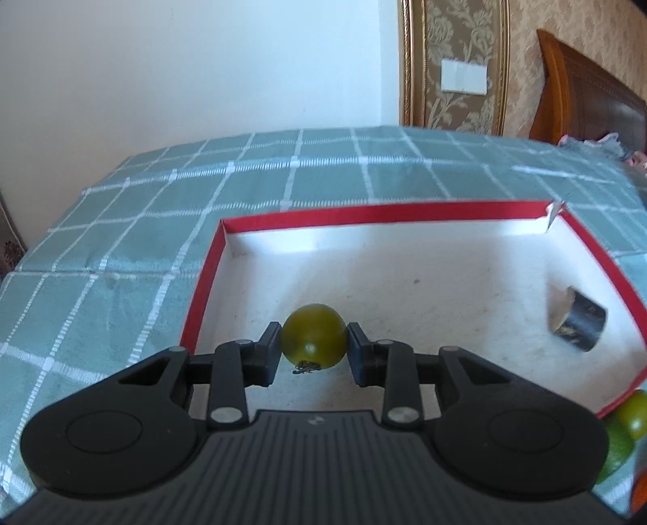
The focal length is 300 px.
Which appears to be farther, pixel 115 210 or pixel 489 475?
pixel 115 210

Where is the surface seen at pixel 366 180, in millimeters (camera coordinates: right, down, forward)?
(60, -87, 341)

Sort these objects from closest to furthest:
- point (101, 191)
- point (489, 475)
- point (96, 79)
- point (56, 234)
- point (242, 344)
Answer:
point (489, 475), point (242, 344), point (56, 234), point (101, 191), point (96, 79)

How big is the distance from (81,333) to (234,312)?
13.3cm

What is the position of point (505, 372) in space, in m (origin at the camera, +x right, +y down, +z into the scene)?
(0.057, 0.035, 0.072)

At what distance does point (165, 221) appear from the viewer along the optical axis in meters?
0.298

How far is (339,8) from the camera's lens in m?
0.551

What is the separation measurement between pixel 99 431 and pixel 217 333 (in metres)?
0.133

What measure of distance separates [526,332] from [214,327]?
0.205 m

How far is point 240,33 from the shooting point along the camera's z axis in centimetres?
54.4

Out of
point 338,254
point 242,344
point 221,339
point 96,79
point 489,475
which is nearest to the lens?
point 489,475

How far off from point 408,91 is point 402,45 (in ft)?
0.398

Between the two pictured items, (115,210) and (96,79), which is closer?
(115,210)

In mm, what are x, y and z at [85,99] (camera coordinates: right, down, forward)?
(-577, -391, 512)

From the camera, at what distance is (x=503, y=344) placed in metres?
0.157

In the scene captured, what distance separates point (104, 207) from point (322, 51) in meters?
0.598

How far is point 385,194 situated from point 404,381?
26.5 cm

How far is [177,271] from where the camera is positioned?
9.14 inches

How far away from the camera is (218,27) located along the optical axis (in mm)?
519

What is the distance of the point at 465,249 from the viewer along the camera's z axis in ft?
0.739

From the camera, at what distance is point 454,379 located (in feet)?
0.238

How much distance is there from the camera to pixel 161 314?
0.196 metres

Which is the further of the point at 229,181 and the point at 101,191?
the point at 101,191
